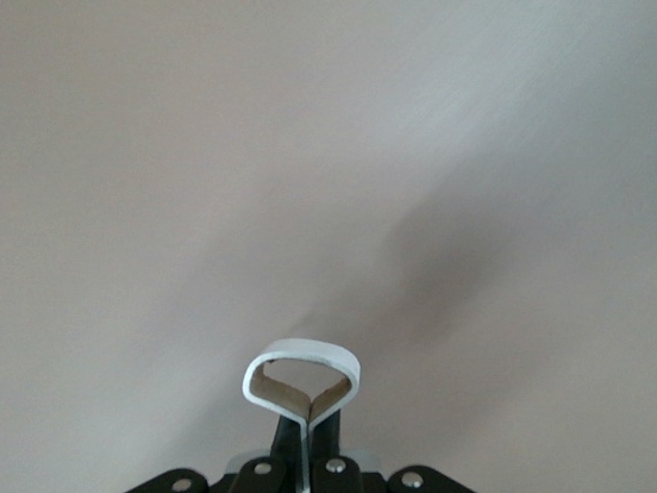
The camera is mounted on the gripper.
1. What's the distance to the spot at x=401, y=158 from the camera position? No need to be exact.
20 cm
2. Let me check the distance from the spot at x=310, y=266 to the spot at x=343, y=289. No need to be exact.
2 cm
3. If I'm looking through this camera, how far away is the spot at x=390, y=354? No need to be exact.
22 cm
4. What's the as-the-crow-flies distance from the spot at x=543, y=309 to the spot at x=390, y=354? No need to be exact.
7 cm
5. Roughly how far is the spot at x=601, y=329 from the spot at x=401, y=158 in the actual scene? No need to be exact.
12 cm
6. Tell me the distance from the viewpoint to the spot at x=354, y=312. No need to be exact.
22 cm
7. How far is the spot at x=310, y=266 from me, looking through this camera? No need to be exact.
22 cm
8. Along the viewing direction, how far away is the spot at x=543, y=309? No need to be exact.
20 cm
